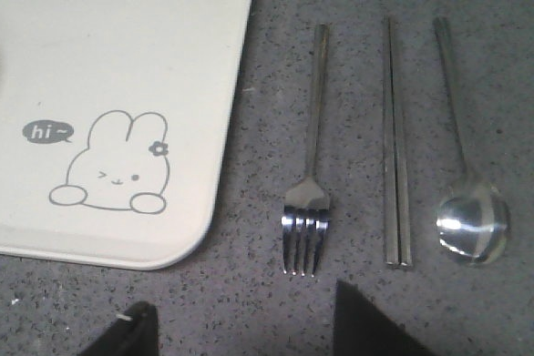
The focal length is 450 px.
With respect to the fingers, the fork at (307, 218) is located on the right.
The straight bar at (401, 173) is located 17.3 centimeters from the end effector's fingertips.
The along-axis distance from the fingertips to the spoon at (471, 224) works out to 12.4 centimeters.
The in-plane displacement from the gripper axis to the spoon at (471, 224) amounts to 11.9 centimeters right and 2.1 centimeters down.
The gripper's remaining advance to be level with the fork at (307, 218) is 12.2 centimeters.
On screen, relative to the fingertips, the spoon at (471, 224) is higher.
